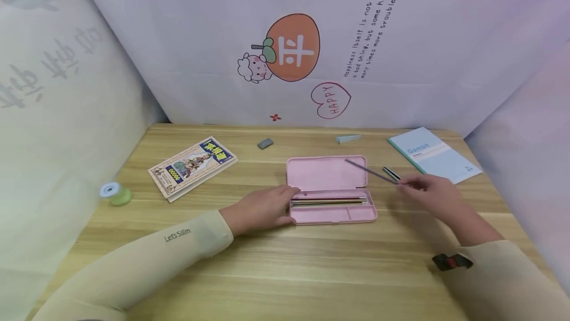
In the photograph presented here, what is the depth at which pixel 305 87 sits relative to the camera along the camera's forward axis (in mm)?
569

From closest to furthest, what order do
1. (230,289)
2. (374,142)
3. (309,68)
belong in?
(230,289)
(309,68)
(374,142)

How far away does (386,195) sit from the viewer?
1.798 ft

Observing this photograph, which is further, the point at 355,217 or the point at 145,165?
the point at 145,165

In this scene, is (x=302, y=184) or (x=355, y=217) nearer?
(x=355, y=217)

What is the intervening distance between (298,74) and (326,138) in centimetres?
22.6

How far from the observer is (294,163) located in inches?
20.80

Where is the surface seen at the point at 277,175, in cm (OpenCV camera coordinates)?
(-0.5, 4.6, 57.2)

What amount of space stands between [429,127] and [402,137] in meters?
0.100

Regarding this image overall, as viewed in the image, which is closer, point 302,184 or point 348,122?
point 302,184

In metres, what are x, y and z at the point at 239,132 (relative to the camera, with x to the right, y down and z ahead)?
(-0.129, -0.098, 0.680)

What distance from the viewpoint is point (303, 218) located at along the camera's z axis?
48.6 cm

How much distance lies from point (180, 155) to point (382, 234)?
57.7 cm

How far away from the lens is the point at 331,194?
0.536 m

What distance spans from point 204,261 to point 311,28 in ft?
1.909

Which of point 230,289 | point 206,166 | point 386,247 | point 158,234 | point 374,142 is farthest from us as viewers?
point 374,142

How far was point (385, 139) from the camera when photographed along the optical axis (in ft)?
2.142

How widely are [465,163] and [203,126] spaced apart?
0.795 meters

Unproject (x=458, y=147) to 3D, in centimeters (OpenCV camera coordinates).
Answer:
(53.4, -4.0, 63.2)

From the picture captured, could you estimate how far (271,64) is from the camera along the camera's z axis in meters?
0.513

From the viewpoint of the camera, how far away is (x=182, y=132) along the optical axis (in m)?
0.686

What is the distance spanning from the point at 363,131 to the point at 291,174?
0.311 m

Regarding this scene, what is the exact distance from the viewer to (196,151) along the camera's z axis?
629 mm
